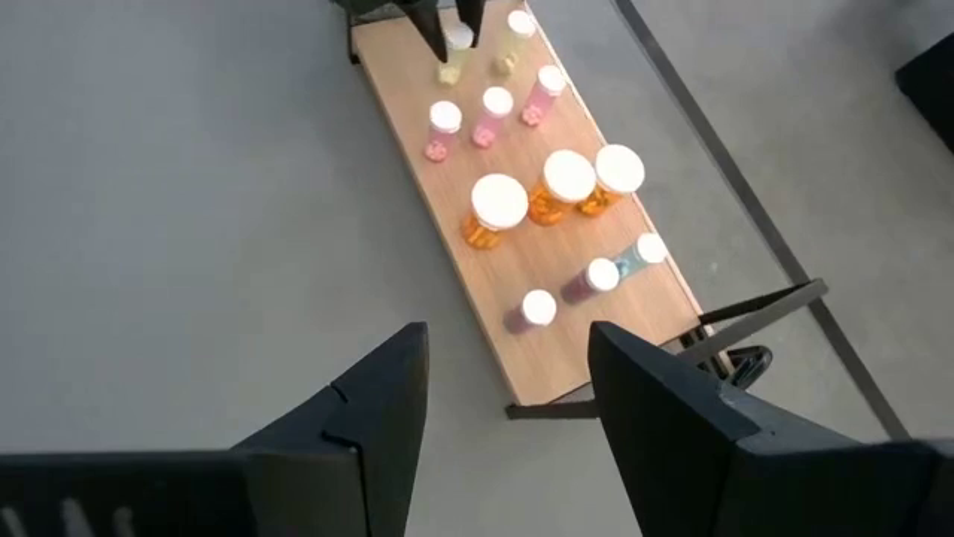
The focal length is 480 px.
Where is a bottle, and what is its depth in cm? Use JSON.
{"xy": [564, 187], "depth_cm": 38.8}
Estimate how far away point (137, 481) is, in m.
0.034
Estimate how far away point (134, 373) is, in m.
0.382
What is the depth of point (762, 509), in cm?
5.6
